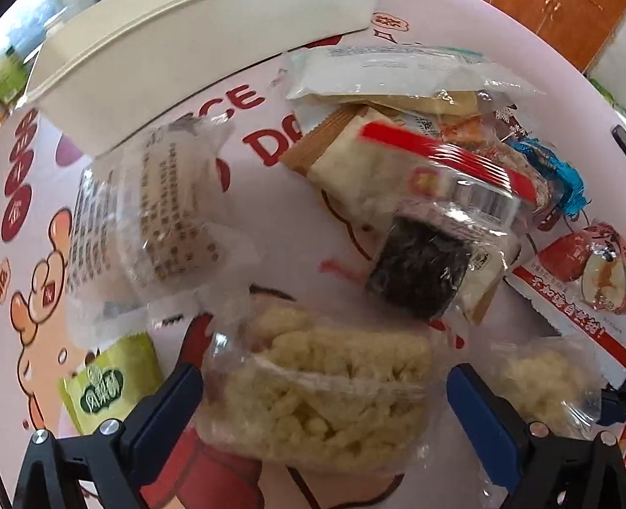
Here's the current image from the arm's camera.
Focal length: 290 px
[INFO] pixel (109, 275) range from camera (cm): 9.4
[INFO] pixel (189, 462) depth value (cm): 10.5
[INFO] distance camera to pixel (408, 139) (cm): 12.2
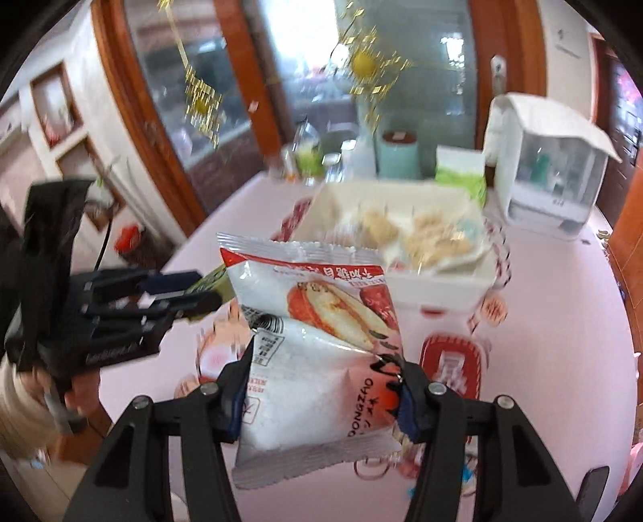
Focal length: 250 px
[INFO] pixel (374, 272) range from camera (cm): 12.2
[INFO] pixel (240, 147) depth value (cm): 82.4
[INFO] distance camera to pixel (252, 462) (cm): 6.7
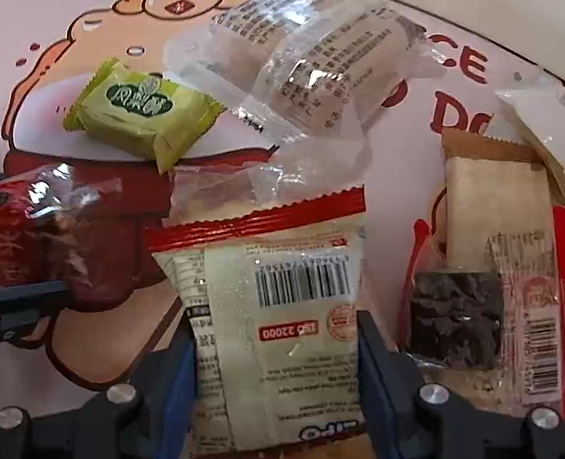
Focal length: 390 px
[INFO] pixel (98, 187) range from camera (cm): 15.1
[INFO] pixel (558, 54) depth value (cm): 20.2
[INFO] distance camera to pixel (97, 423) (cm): 6.3
